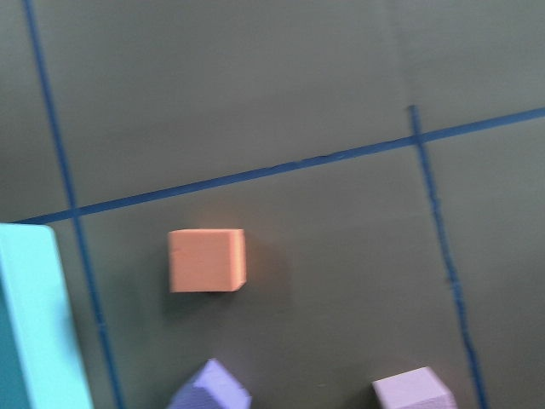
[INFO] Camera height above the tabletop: 0.443 m
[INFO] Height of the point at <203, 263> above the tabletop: 0.064 m
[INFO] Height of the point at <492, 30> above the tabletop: 0.000 m
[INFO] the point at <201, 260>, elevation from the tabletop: 0.064 m
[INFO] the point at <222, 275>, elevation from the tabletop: 0.061 m
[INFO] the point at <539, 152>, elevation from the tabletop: 0.000 m
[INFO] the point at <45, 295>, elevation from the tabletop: 0.053 m
